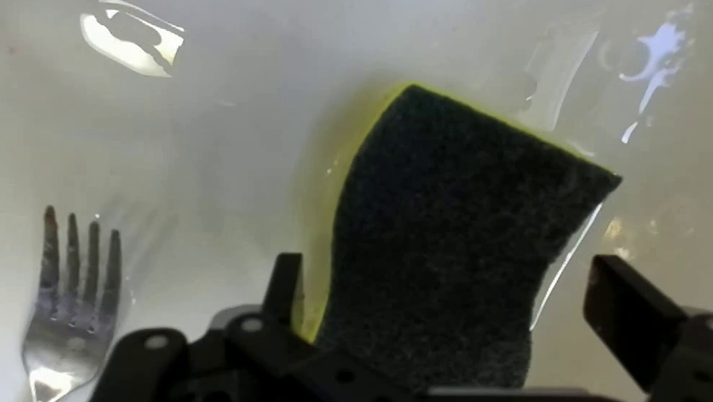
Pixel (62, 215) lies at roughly 170 millimetres from the camera.
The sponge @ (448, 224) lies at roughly 174 millimetres from the camera.
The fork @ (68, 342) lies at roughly 175 millimetres from the camera.
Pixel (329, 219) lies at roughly 176 millimetres from the camera.
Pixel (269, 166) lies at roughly 171 millimetres from the camera.
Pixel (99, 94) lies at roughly 163 millimetres from the camera.
